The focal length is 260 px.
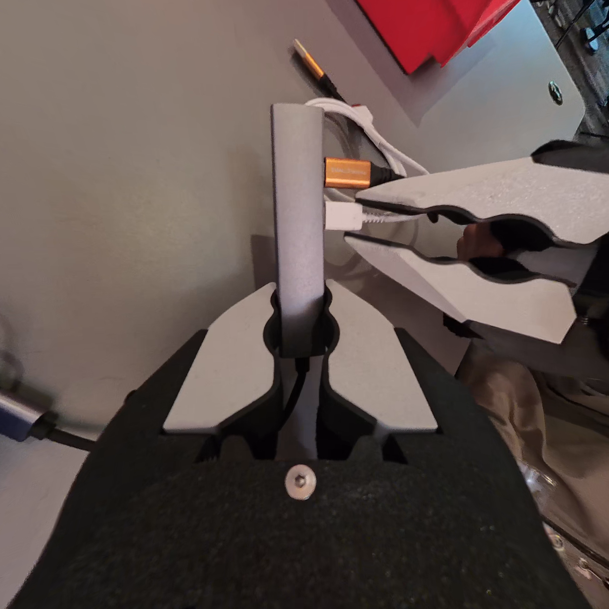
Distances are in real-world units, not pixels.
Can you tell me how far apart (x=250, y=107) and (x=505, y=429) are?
0.340m

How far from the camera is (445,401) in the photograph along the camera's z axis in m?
0.068

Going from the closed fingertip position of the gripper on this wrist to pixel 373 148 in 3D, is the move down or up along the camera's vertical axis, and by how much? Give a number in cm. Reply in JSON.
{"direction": "up", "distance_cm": 12.0}

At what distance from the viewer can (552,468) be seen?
23.7 cm

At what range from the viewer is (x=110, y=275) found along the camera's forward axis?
0.427ft

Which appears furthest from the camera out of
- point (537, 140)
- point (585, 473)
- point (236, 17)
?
point (537, 140)

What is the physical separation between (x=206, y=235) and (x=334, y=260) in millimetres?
87

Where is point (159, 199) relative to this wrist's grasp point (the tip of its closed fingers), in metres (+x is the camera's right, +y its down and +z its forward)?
(-0.080, -0.049, 0.000)

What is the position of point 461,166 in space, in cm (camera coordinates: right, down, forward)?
(15.9, -14.0, 25.8)

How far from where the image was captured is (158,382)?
0.073 metres

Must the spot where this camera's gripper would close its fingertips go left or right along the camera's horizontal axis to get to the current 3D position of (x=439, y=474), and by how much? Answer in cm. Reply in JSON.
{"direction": "right", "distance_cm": 3.0}

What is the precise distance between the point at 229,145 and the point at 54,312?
5.27 inches

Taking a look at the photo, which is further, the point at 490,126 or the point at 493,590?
the point at 490,126

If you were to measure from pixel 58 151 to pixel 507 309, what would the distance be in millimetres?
223

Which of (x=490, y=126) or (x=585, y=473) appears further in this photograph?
(x=490, y=126)

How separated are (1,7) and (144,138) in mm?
80

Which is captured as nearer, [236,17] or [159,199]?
[159,199]

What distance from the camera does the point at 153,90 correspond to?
149mm

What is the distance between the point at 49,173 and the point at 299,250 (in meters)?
0.131

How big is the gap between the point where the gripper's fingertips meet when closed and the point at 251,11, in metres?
0.206

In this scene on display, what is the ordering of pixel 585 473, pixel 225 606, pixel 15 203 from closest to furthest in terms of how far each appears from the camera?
1. pixel 225 606
2. pixel 15 203
3. pixel 585 473

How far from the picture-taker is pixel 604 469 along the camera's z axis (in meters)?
0.226

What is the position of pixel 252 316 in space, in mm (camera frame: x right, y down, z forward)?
(-20, 5, 100)

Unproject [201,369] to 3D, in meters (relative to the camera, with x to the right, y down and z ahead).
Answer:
(-0.031, 0.020, 0.078)

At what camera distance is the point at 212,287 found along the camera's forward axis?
149 mm

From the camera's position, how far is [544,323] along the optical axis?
107mm

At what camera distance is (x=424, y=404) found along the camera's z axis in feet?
0.221
